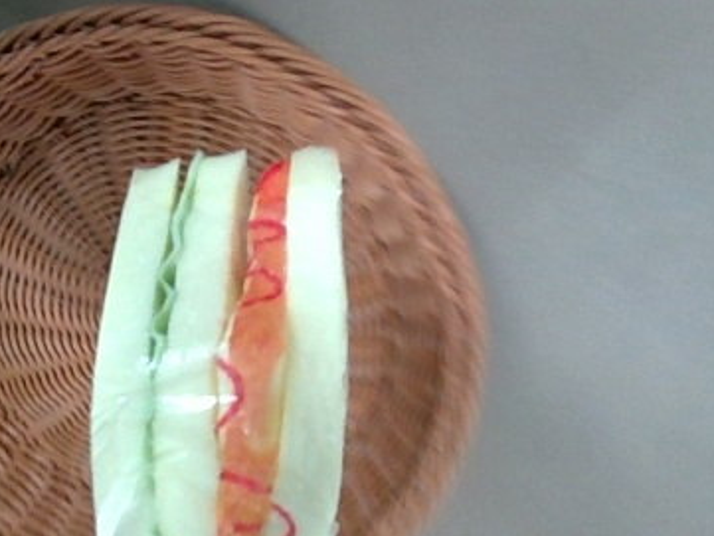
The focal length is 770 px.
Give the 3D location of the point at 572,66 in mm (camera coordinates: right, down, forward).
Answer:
(94, -89, 343)

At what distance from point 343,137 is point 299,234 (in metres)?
0.187

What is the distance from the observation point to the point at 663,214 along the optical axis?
1.164 feet

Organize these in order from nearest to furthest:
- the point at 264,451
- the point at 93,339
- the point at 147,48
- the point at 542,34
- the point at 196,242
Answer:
the point at 264,451
the point at 196,242
the point at 147,48
the point at 542,34
the point at 93,339

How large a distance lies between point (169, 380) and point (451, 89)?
0.248 m

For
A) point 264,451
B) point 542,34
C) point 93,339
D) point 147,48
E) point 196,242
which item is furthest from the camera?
point 93,339

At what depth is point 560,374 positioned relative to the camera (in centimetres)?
37.5

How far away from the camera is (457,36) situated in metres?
0.343

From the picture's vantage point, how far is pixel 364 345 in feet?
1.207

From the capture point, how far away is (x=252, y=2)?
34.5 centimetres

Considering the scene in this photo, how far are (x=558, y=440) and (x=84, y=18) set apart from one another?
11.47 inches

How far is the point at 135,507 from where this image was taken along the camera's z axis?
0.125 meters

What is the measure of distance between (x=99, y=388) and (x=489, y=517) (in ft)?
0.990

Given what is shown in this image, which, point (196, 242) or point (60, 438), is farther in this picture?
point (60, 438)

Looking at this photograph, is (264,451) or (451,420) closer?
(264,451)

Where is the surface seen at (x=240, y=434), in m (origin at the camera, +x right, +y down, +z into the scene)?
(-0.020, 0.028, 0.130)

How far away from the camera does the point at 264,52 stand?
0.311 metres

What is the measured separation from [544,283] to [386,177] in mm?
94

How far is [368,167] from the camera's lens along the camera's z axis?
334 mm

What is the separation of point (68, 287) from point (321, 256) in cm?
26.2

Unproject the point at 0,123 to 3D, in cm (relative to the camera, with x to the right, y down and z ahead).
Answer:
(-16.0, -6.5, 33.7)

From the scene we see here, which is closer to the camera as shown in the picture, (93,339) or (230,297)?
(230,297)

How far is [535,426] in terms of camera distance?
381mm
